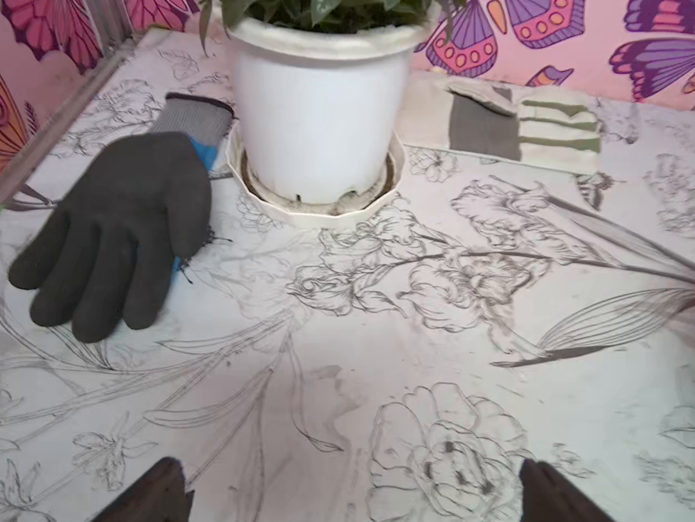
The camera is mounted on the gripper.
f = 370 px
The forward distance from the fingertips along the tool axis to the glove at (131, 215) is two hundred five millimetres.
To center on the glove at (131, 215), the arm must translate left.
